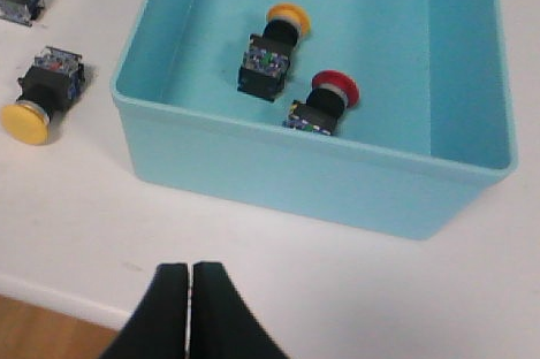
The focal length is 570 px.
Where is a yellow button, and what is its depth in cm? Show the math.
Location: (23, 122)
Edge pixels: (0, 112), (48, 134)
Apparent size = √((48 − 0)² + (134 − 112)²) = 53 px
Real size ≈ 3.8 cm
Depth = focal length × real size / apparent size = 570 × 3.8 / 53 = 40.9 cm
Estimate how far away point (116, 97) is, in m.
0.336
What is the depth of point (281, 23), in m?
0.481
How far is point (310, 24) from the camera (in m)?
0.522
